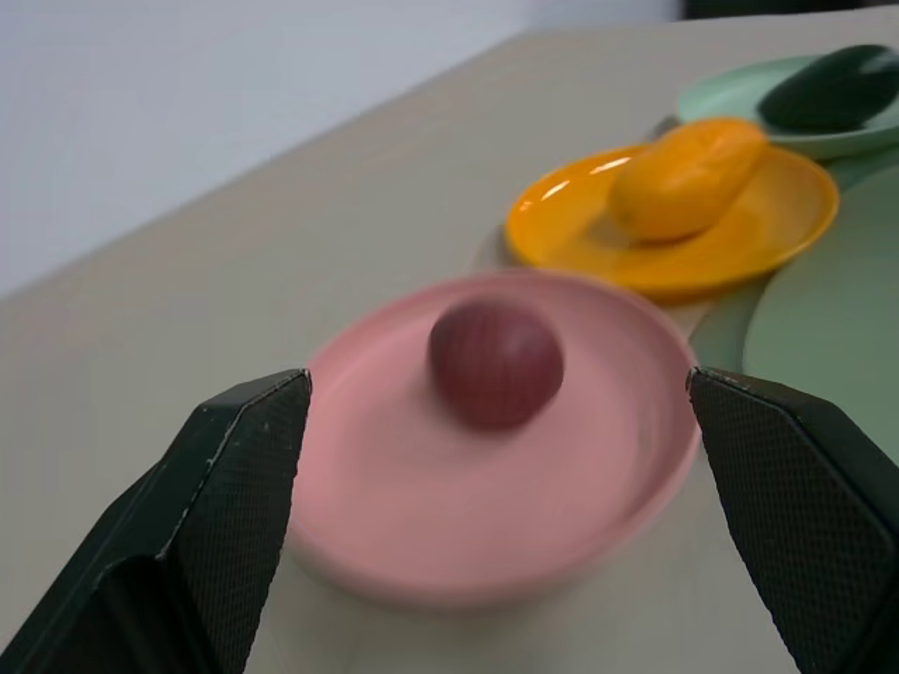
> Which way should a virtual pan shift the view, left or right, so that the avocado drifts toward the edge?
left
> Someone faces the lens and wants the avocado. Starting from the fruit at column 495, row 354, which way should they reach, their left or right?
left
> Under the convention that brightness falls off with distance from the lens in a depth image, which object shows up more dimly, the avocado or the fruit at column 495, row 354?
the avocado
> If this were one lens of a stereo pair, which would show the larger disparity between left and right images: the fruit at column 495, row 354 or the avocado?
the fruit
